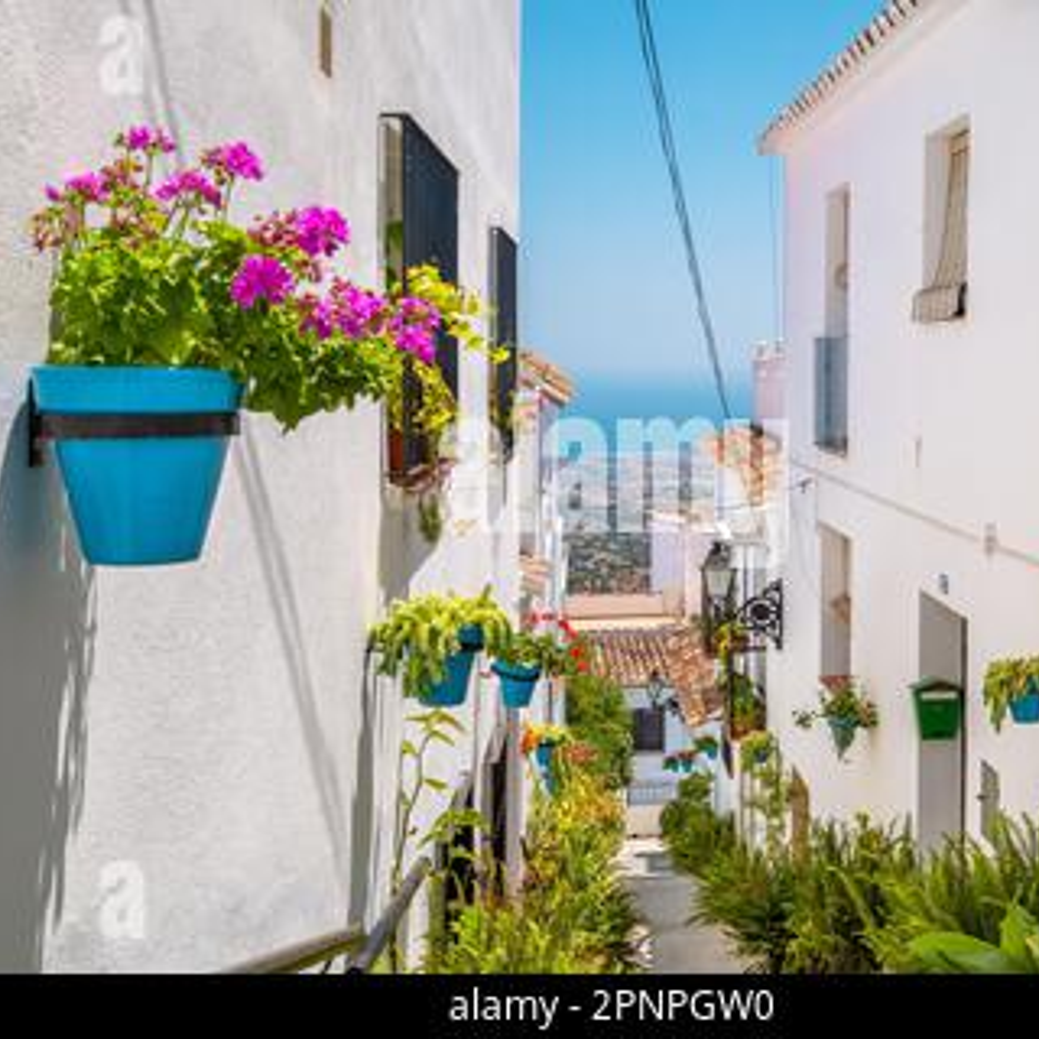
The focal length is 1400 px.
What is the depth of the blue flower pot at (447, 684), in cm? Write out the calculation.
Opposite edges: (474, 652), (432, 707)
True span ~ 24.5 cm
Span in the image = sqrt((474 - 432)**2 + (707 - 652)**2) = 69 px
Depth = focal length * true span / span in the image = 1400 * 24.5 / 69 = 497.1 cm
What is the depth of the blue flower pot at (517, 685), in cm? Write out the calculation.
Opposite edges: (514, 662), (514, 710)
True span ~ 19.7 cm
Span in the image = 710 - 662 = 48 px
Depth = focal length * true span / span in the image = 1400 * 19.7 / 48 = 574.6 cm
